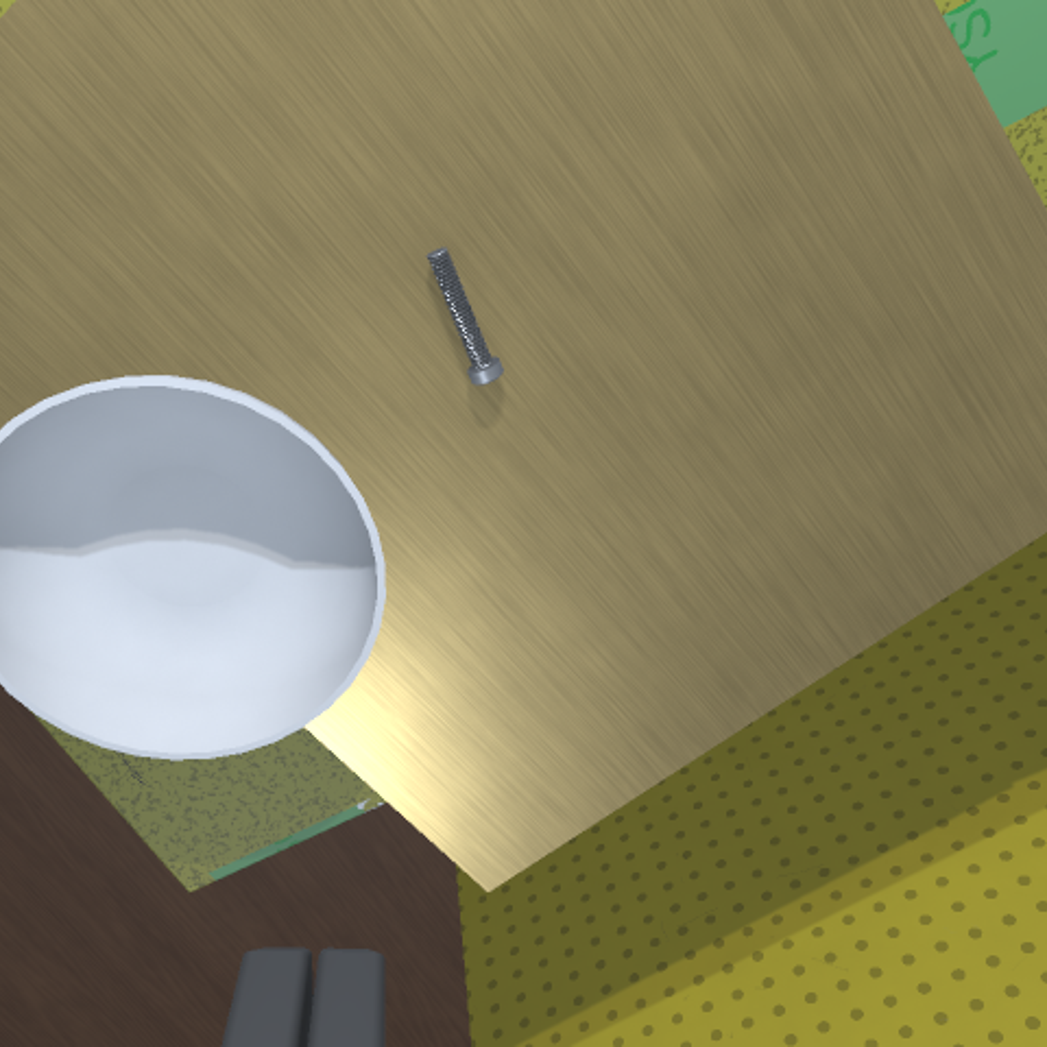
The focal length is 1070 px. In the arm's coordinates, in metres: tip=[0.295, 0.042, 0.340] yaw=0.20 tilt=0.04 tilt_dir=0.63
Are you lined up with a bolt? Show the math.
Bolt: pixel (465, 319)
Going straight down, the gripper lands at: (363, 300)
Gap right in the image ≈ 0.035 m
Gap up in the image ≈ -0.004 m
Image right, in the arm's axes = (cos(yaw), sin(yaw)) = (cos(0.20), sin(0.20)) = (0.980, 0.199)
Image up, in the arm's axes = (-sin(yaw), cos(yaw)) = (-0.199, 0.980)
Move = gap right · image right + gap up · image up = 0.035 · (0.980, 0.199) + (-0.004) · (-0.199, 0.980) = (0.035, 0.003) m
Target = tip + move = (0.295, 0.042) + (0.035, 0.003) = (0.330, 0.045) m
Distance to move = √(0.035² + 0.003²) = 0.035 m
Lined up (within 0.02 m)? 0.035 ≥ 0.02, so no
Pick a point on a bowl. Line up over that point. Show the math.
Bowl: pixel (164, 568)
Going straight down, the gripper lands at: (363, 300)
Gap right in the image ≈ -0.079 m
Gap up in the image ≈ -0.106 m
Image right, in the arm's axes = (cos(yaw), sin(yaw)) = (cos(0.20), sin(0.20)) = (0.980, 0.199)
Image up, in the arm's axes = (-sin(yaw), cos(yaw)) = (-0.199, 0.980)
Move = gap right · image right + gap up · image up = -0.079 · (0.980, 0.199) + (-0.106) · (-0.199, 0.980) = (-0.056, -0.120) m
Target = tip + move = (0.295, 0.042) + (-0.056, -0.120) = (0.239, -0.078) m
Distance to move = √((-0.056)² + (-0.120)²) = 0.132 m
Already lined up (within 0.02 m)? 0.132 ≥ 0.02, so no
